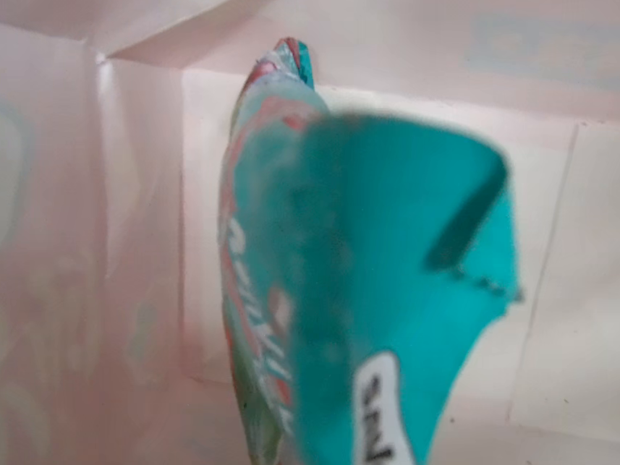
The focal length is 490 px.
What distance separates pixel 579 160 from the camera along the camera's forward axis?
0.228 metres

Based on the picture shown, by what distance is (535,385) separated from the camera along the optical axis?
228mm

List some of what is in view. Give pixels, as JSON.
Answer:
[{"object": "teal packet", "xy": [359, 286]}]

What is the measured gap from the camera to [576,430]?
22.3 cm

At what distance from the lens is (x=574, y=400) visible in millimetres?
224

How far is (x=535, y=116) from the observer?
23.4 centimetres

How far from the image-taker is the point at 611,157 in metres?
0.225
